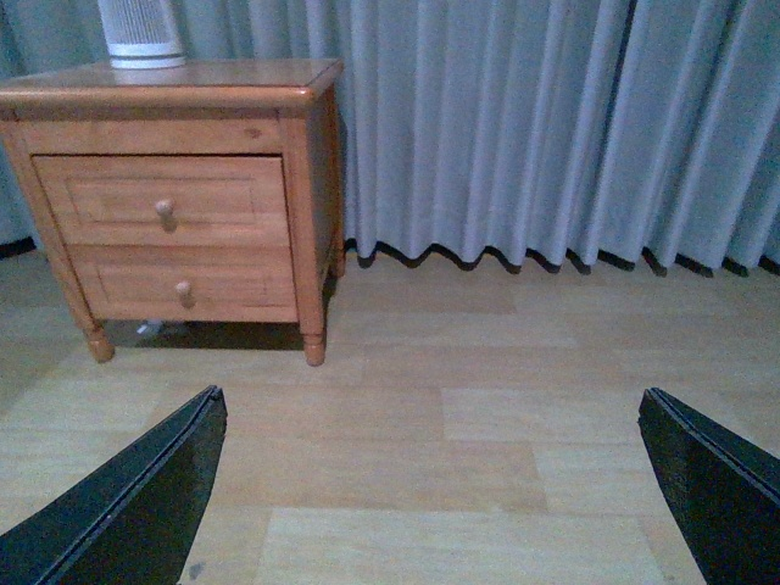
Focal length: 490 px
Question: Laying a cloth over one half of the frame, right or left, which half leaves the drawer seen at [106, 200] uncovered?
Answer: Right

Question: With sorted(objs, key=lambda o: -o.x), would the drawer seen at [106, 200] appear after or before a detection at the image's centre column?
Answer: After

